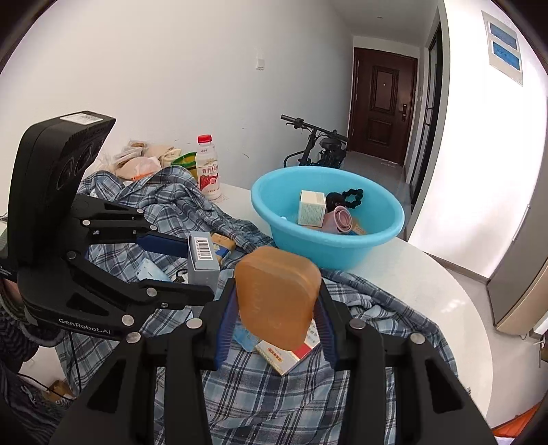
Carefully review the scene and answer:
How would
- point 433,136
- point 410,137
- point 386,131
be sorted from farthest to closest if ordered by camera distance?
point 386,131 > point 410,137 > point 433,136

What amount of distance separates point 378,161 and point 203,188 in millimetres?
3805

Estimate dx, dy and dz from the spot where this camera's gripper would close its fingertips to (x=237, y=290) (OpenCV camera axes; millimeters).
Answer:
(-19, -5, -25)

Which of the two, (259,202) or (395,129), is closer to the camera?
(259,202)

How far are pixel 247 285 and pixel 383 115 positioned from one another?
416.8cm

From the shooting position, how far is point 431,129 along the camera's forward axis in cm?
160.4

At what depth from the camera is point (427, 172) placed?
1247 mm

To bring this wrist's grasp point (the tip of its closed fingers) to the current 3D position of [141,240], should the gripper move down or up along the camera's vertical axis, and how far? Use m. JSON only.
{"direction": "up", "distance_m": 0.027}

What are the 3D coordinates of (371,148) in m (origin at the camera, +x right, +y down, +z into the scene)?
(1.900, -1.566, 3.539)

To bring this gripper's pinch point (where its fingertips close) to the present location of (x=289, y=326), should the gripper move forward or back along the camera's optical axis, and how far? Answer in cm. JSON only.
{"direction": "back", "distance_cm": 3.3}

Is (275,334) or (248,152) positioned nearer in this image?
(275,334)

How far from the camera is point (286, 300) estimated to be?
0.294 ft

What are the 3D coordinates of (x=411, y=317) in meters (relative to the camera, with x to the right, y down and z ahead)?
(0.214, 0.135, 0.254)

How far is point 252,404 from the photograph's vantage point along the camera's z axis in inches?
7.70

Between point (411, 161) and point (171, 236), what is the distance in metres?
3.41

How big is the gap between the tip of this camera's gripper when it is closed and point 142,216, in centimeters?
13.9

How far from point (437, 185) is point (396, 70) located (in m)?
2.98

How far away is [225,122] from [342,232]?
1039 millimetres

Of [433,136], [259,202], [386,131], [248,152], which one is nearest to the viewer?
[259,202]

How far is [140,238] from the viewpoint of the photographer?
0.15 m

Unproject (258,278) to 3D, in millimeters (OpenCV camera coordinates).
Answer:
(-7, 22, 93)

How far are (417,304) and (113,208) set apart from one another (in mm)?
480

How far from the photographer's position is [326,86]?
2.12 meters

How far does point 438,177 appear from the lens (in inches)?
42.64

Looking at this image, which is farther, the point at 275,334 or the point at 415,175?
the point at 415,175

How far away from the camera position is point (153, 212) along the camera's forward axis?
1.406ft

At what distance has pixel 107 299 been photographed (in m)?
0.09
